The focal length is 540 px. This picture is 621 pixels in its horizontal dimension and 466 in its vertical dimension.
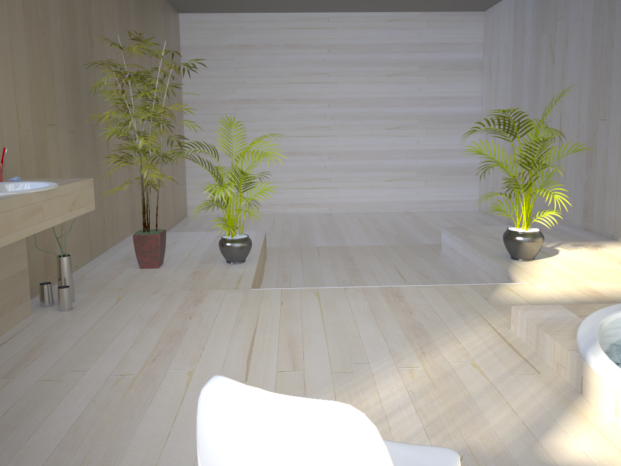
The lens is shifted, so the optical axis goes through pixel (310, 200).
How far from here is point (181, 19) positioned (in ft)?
26.0

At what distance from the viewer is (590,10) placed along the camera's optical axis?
5220mm

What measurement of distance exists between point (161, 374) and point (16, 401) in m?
0.55

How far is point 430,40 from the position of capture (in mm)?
8099

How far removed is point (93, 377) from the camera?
2.27 m

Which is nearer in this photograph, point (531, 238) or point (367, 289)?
point (367, 289)

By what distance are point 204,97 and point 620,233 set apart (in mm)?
5779

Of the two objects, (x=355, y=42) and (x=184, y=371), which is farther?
(x=355, y=42)

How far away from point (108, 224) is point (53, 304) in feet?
5.23

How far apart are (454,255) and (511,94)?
3.03 m

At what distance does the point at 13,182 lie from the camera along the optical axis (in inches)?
104

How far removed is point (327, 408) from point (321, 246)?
5320 mm

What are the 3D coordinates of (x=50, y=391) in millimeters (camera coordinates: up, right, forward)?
(-763, -1042, 2148)

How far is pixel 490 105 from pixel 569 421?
6626 mm

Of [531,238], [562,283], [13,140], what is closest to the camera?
[13,140]

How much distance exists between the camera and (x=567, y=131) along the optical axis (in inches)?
224

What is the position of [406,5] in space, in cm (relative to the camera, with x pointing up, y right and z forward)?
(276, 135, 759)

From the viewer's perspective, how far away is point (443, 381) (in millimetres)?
2188

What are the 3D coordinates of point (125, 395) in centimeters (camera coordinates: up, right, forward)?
(-76, -73, 211)

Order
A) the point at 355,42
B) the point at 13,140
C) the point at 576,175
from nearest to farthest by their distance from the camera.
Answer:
the point at 13,140 < the point at 576,175 < the point at 355,42

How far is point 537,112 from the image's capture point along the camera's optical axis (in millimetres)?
6382

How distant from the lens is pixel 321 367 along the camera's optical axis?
7.66ft

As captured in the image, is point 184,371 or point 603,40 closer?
point 184,371
